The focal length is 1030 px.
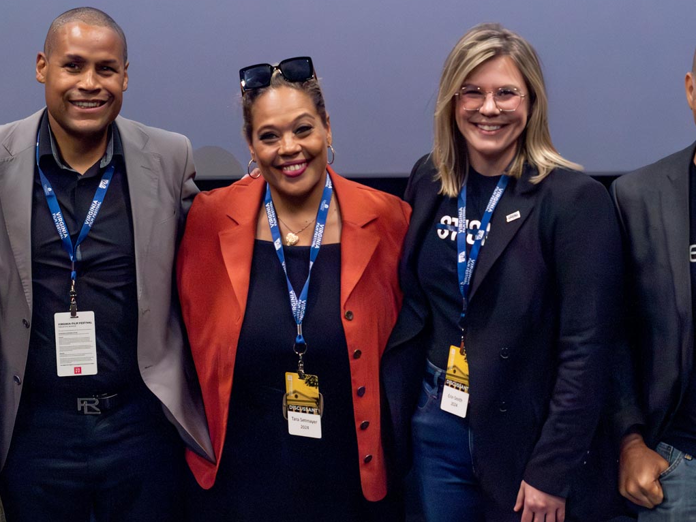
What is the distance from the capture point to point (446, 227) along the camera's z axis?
84.0 inches

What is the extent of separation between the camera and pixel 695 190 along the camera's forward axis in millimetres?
2019

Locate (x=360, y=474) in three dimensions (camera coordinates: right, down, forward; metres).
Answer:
(0.03, 0.45, 2.21)

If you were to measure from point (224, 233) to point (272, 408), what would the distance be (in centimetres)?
39

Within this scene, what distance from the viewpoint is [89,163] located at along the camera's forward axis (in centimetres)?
234

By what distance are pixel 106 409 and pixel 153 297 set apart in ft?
0.84

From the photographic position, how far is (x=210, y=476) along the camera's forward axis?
2.29 m

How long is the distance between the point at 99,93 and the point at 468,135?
2.68 ft

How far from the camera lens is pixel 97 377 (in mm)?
2259

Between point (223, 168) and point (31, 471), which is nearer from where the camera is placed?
point (31, 471)

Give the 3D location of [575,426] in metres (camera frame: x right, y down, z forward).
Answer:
(0.45, 0.33, 2.02)

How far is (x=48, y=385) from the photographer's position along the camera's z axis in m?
2.27

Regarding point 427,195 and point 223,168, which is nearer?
point 427,195

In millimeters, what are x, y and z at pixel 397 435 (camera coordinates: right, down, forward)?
(106, 370, 2218)

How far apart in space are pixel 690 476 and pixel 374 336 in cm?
69

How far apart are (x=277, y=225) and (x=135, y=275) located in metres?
0.33

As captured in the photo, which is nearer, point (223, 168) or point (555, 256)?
point (555, 256)

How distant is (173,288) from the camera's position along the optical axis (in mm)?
2363

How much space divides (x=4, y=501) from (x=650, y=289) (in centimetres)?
146

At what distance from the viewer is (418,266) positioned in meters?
2.18

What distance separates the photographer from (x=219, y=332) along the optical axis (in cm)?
222
